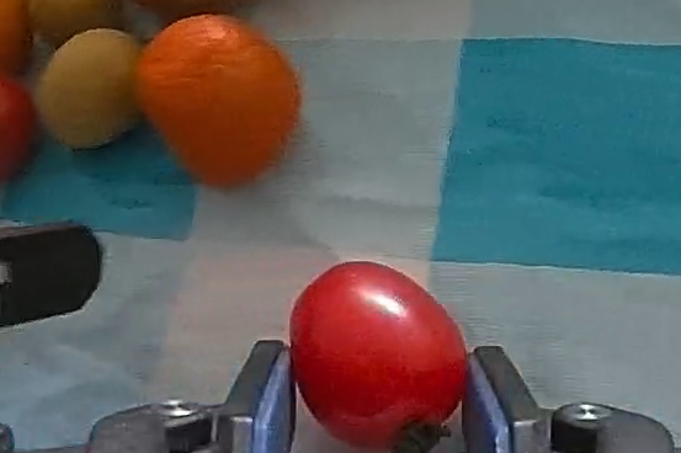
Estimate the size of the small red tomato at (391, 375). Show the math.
Actual span ≈ 3.0 cm
Endpoints: (303, 292), (446, 427)
Apparent span = √((446 - 303)² + (427 - 292)²) = 197 px
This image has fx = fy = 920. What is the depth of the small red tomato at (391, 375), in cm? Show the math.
Distance from the camera = focal length · actual span / apparent span = 920 · 3.0 / 197 = 14.0 cm
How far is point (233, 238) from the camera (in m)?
0.201
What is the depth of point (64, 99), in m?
0.211
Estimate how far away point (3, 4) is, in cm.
22.5
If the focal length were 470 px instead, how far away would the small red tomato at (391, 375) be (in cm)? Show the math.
Distance from the camera = focal length · actual span / apparent span = 470 · 3.0 / 197 = 7.2 cm
